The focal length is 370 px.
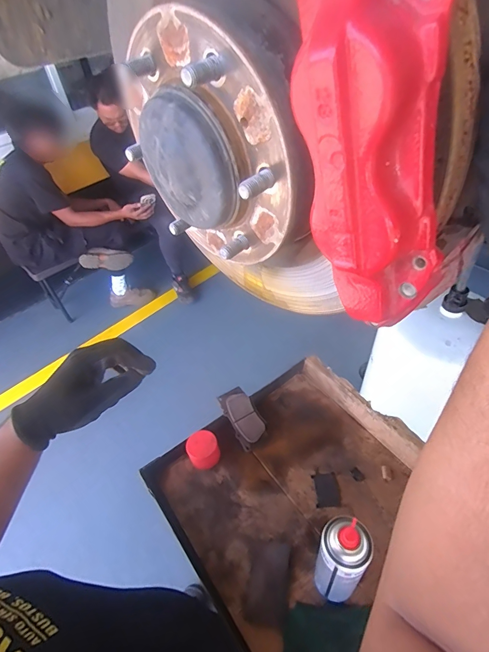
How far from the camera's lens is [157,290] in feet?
8.348

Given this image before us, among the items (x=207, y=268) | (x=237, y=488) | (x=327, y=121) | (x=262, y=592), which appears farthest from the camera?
(x=207, y=268)

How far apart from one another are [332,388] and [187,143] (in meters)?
0.697

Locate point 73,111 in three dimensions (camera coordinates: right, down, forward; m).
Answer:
(-1.076, -1.352, 2.314)

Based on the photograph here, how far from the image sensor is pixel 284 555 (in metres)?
0.640

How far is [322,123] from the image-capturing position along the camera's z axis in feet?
0.538

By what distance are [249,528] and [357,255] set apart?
0.639 m

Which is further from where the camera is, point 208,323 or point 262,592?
point 208,323

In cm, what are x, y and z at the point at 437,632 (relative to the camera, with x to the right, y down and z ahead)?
(11.7, 18.6, 22.3)

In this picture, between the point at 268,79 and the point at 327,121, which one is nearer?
the point at 327,121

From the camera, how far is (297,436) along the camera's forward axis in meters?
0.800

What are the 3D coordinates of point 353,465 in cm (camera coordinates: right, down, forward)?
(22.6, 28.9, 76.3)

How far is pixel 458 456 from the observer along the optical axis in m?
0.218

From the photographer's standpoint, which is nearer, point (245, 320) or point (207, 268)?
point (245, 320)

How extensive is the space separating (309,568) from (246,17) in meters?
0.735

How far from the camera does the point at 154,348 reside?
87.31 inches

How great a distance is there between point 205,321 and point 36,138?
1.349 m

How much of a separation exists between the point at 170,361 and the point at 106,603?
1.539m

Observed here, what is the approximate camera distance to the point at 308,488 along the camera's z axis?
28.57 inches

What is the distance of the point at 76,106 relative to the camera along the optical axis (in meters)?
2.349

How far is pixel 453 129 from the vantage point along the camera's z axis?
0.185 meters

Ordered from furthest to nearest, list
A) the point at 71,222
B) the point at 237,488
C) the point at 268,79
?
the point at 71,222 > the point at 237,488 > the point at 268,79

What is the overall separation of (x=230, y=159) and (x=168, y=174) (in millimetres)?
53
